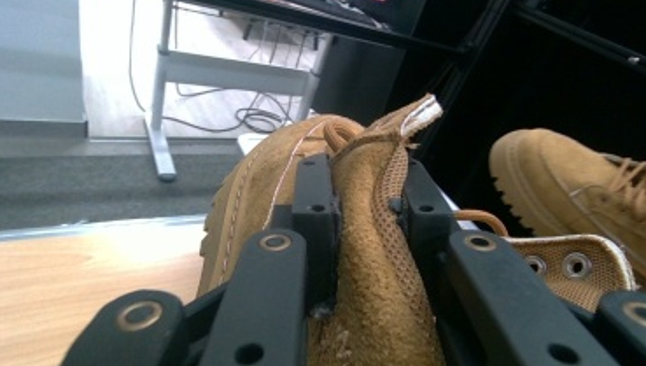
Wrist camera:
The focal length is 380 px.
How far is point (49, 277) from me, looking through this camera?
Around 407 millimeters.
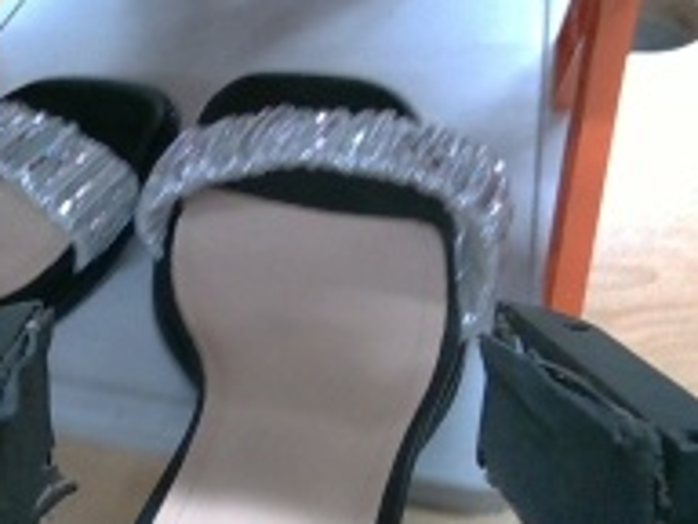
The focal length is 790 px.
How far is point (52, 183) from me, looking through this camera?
Around 212 millimeters.
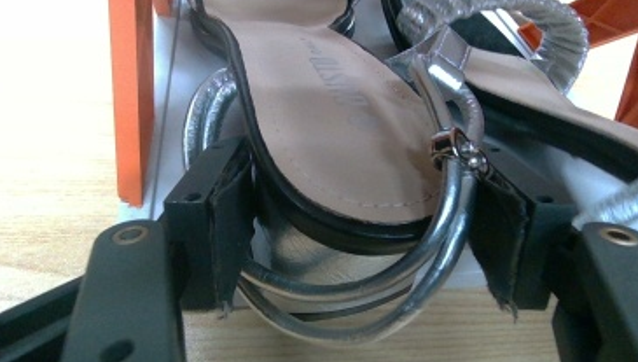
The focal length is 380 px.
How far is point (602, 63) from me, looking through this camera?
Around 293 millimeters.
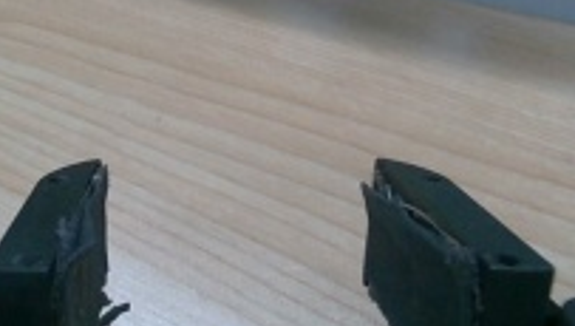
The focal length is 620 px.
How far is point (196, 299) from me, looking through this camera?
Around 161 millimeters.
